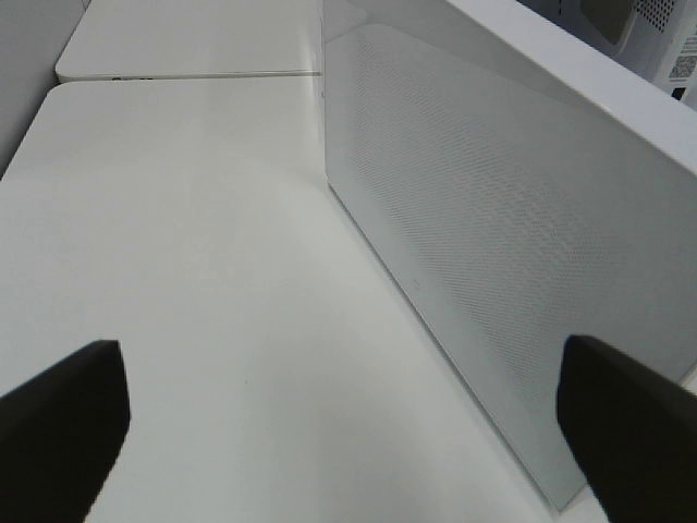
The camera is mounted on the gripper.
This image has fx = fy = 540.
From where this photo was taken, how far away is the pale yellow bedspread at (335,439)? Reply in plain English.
I don't see the pale yellow bedspread anywhere in the frame.
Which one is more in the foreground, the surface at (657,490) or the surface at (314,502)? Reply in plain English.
Comparing the surface at (657,490) with the surface at (314,502), the nearer to the camera is the surface at (657,490).
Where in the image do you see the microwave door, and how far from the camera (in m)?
(513,239), 0.271 m
